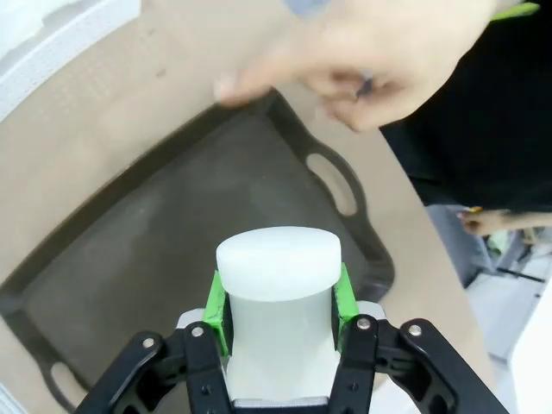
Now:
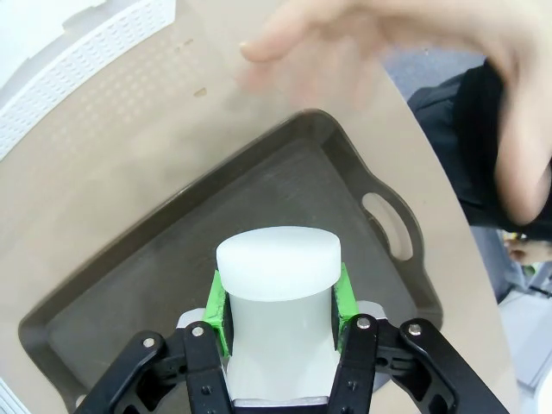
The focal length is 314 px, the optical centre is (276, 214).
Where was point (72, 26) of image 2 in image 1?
[50, 20]
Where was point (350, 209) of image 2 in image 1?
[297, 169]
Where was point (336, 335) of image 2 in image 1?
on the gripper
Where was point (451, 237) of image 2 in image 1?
[396, 197]
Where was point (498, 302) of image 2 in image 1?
[466, 284]
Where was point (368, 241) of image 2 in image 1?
[315, 198]
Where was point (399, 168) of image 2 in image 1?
[340, 134]
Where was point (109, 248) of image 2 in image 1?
[81, 208]
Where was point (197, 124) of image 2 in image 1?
[159, 100]
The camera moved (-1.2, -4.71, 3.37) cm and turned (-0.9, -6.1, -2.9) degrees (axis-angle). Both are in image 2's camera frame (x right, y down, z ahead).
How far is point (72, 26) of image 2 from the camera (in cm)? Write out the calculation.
Same point in image 1: (50, 20)
Lens distortion: too large to triangulate
Depth by eye ≈ 24.1 cm
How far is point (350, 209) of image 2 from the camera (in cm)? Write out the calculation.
Same point in image 1: (297, 169)
Lens distortion: small
Corrected for the turn = (297, 169) rotated by (0.9, 6.1, 2.9) degrees = (333, 165)
Shift in y = 165 - 209 = -44 px
Pixels from centre = 165 - 214 = -49 px
Depth = (focal length × move down - pixels from centre × move ahead) / shift = (314 × (-4.71) - (-49) × 3.37) / (-44) = (-1478.94 - (-165.13)) / (-44) = -1313.81 / (-44) = 29.9 cm
